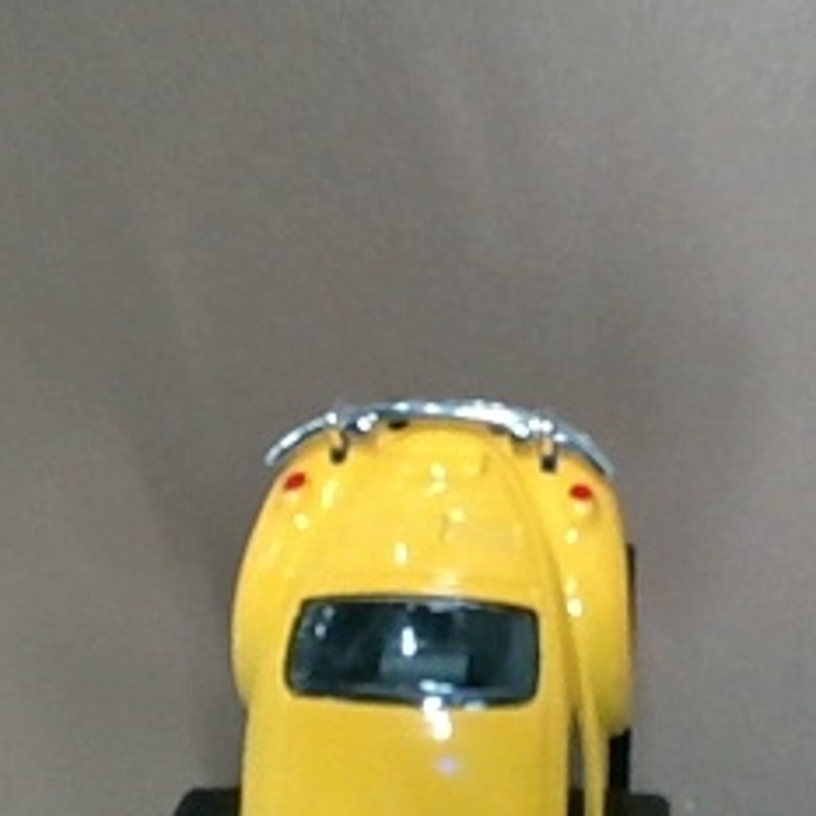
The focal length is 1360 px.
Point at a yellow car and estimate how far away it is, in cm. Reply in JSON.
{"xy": [429, 618], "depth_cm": 14.6}
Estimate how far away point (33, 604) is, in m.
0.21
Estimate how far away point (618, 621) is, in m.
0.16
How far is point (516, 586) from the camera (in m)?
0.15
